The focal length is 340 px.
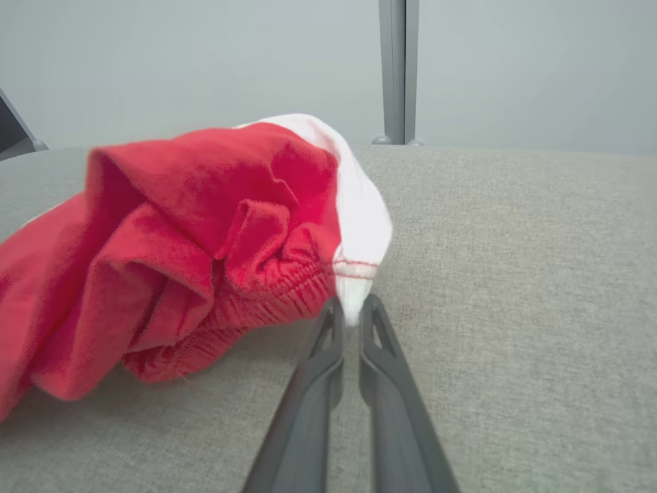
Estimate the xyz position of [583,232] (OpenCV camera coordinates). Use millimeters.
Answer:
(148, -8, 188)

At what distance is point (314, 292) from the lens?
10.8 centimetres

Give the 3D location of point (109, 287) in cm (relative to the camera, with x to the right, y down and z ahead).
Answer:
(-6.4, 1.2, 10.1)

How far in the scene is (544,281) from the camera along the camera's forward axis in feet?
0.532

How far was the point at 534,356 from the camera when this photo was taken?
131mm

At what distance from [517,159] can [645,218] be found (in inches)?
4.33

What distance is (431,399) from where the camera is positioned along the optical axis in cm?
12.4

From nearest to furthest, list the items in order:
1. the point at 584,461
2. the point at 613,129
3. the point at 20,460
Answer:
1. the point at 584,461
2. the point at 20,460
3. the point at 613,129

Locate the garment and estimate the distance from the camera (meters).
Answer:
[181, 247], 0.105 meters

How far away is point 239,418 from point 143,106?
851 millimetres

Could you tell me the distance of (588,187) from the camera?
22.9 centimetres

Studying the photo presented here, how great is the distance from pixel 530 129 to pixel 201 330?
0.599 metres

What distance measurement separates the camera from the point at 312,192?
122 millimetres

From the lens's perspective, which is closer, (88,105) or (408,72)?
(408,72)

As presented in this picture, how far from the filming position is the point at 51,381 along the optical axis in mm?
112

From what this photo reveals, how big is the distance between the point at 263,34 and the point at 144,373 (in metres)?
0.634

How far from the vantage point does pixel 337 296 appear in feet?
0.322

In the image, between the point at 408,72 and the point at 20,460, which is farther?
the point at 408,72
